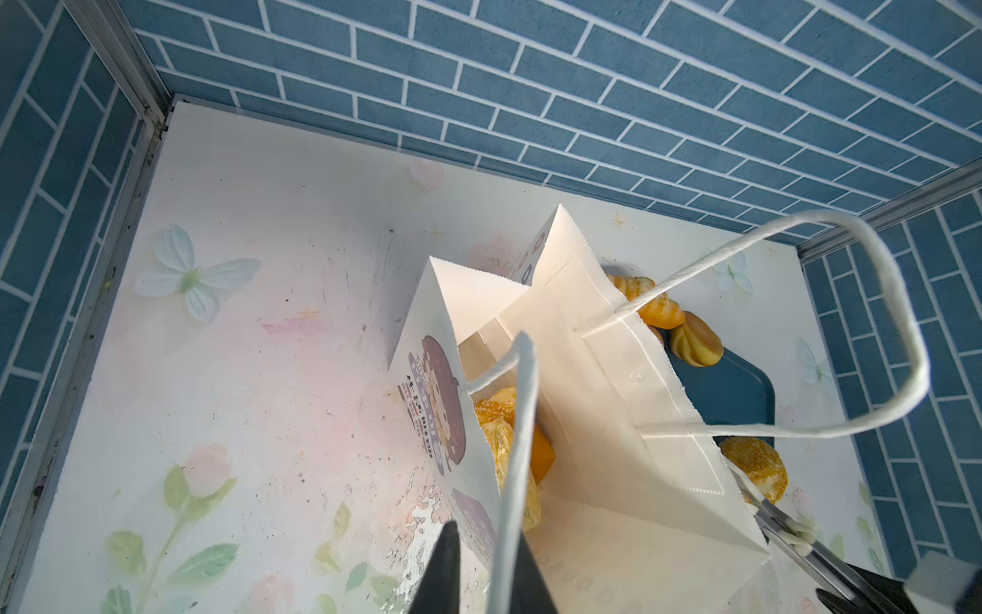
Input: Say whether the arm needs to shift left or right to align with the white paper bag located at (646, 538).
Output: Easy: right.
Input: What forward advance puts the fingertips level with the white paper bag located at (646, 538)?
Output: 9.0cm.
